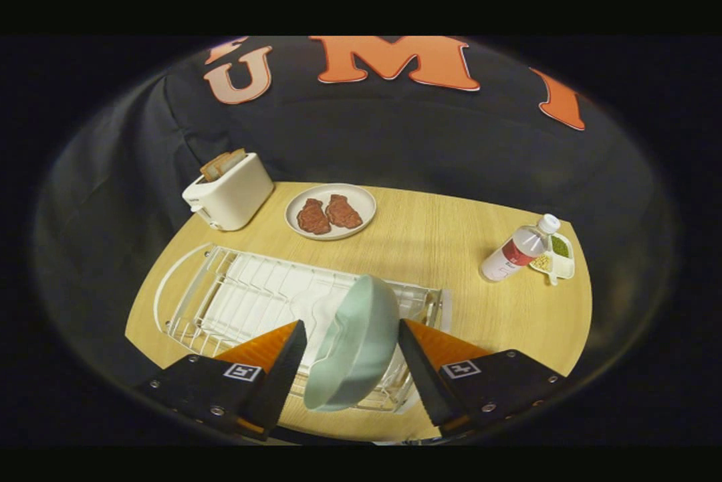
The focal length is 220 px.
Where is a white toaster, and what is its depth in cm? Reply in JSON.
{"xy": [226, 199], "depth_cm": 39.9}
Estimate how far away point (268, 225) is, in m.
0.481
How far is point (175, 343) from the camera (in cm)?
33.2
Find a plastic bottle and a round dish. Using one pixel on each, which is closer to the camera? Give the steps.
Plastic bottle: at (527, 245), depth ≈ 22.4 cm
Round dish: at (360, 199), depth ≈ 47.6 cm
Comparison: 22.4 < 47.6
Closer: plastic bottle
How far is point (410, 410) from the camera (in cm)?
23.2
